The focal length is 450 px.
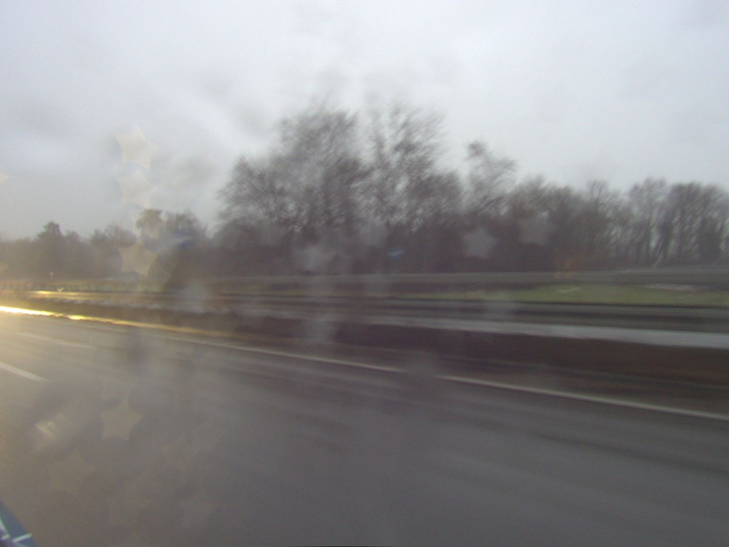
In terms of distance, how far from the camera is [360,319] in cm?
1029

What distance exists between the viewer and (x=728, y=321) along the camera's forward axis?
20.6 feet

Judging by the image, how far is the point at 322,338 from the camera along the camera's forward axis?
9.57 metres

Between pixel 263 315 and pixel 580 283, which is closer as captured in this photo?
pixel 580 283

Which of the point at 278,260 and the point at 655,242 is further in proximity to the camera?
the point at 278,260

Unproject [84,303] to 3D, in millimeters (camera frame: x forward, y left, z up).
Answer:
(19176, 12137, -1268)

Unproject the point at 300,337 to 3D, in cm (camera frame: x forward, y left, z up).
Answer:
(988, 141, -135)

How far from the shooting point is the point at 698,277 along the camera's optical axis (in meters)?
6.53

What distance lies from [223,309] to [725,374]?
458 inches

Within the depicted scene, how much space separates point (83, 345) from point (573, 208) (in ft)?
34.2

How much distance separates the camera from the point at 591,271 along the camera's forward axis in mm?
7339

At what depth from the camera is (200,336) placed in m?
11.6

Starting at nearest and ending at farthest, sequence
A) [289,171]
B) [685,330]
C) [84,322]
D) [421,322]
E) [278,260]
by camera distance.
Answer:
[289,171] < [685,330] < [421,322] < [84,322] < [278,260]

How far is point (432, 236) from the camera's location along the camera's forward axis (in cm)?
4700

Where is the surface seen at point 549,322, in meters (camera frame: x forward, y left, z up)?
(7.51, -2.99, -0.77)

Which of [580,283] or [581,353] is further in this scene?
[580,283]

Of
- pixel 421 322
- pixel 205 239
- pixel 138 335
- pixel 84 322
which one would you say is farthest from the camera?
pixel 84 322

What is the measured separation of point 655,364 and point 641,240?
1834 millimetres

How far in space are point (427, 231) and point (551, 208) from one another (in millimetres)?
49684

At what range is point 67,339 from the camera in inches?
435

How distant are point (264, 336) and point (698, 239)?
26.5ft

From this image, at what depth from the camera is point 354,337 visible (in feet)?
30.4

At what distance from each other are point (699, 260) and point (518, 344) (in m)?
2.73
